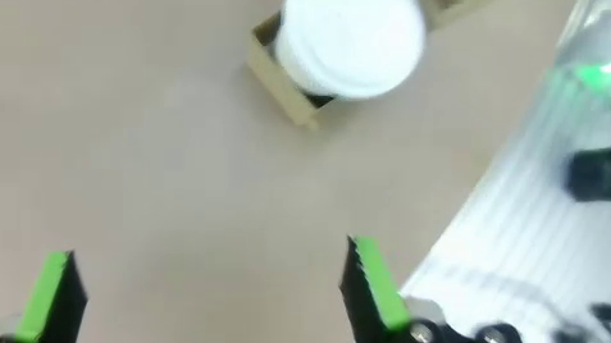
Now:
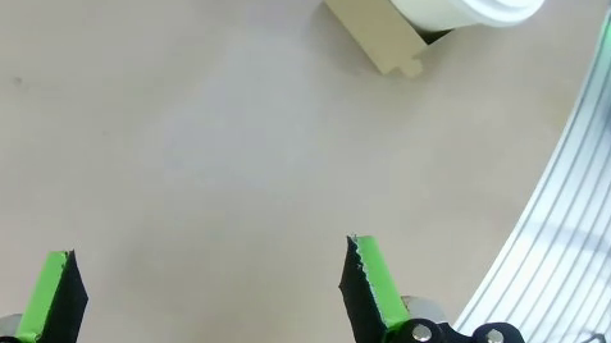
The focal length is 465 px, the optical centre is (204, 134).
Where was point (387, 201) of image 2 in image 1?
[289, 239]
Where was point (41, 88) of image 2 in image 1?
[9, 115]
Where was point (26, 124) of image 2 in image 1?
out of view
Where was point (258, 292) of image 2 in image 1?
[168, 303]
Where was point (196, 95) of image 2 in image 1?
[132, 133]
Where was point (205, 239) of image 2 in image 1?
[128, 254]
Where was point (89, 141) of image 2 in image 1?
[42, 163]
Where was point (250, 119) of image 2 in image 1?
[174, 157]
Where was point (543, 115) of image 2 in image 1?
[459, 173]
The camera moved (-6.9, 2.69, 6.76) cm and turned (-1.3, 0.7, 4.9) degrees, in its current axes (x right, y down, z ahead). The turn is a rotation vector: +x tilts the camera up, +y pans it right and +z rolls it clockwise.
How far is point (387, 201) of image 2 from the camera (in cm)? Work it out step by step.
Match in image 1: (289, 239)
Lens distortion: too large to triangulate
Estimated depth ~ 36.2 cm
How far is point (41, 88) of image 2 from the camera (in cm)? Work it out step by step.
Match in image 1: (9, 115)
Lens distortion: too large to triangulate
Estimated depth ~ 37.7 cm
